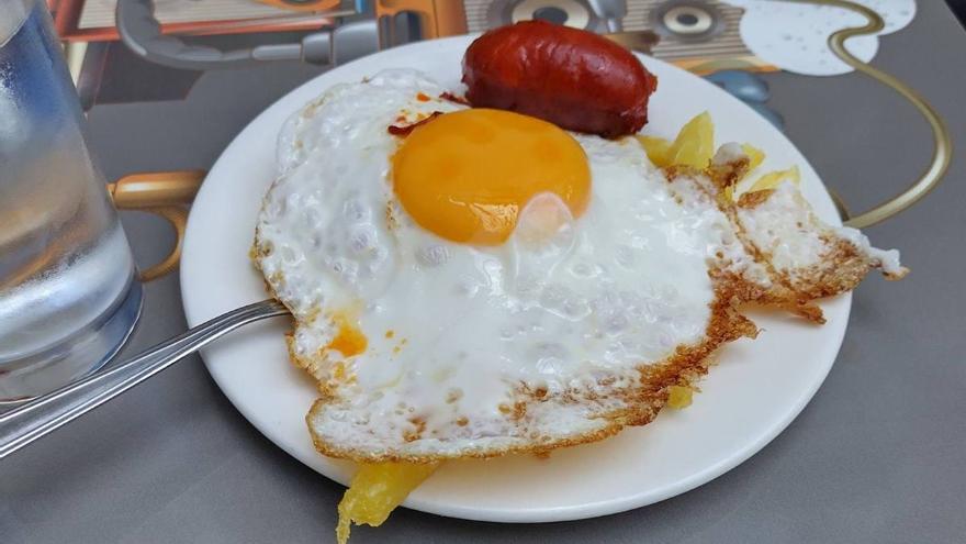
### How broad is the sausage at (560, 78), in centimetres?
2.8 cm

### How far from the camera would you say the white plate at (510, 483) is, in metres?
0.332 m

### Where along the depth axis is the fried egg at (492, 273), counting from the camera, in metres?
0.357 m

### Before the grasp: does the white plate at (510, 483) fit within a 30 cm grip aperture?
Yes

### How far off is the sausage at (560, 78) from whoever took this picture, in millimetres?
403 mm

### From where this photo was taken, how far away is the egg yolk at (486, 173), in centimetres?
36.4 cm

